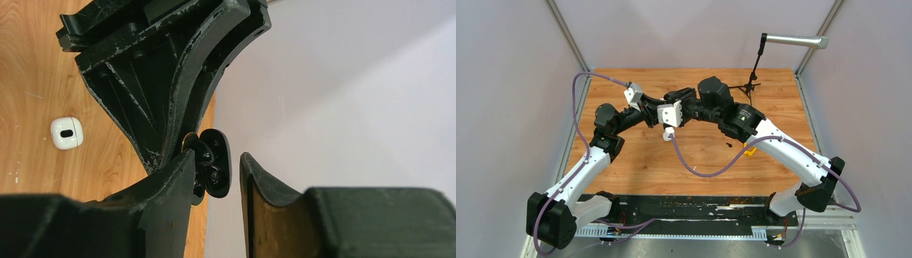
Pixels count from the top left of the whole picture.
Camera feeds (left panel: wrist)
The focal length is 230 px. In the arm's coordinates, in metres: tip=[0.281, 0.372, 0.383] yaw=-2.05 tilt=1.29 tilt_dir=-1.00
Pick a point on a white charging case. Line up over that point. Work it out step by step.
White charging case: pixel (66, 133)
Going straight down, the gripper lands at: (206, 155)
Error right in the image ≈ 0.065 m, after correcting for the viewing angle (in raw pixels, the point is left of the landing spot)
Error up in the image ≈ 0.035 m
Image right, in the arm's axes = (cos(yaw), sin(yaw)) = (cos(-2.05), sin(-2.05)) = (-0.461, -0.887)
Image up, in the arm's axes = (-sin(yaw), cos(yaw)) = (0.887, -0.461)
Move = error right * image right + error up * image up = 0.065 * (-0.461, -0.887) + 0.035 * (0.887, -0.461) = (0.001, -0.074) m
New position = tip + move = (0.281, 0.372) + (0.001, -0.074) = (0.282, 0.298) m
Distance to move = sqrt(0.001^2 + (-0.074)^2) = 0.074 m
Lined up to begin with (within 0.02 m)? 0.074 >= 0.02, so no
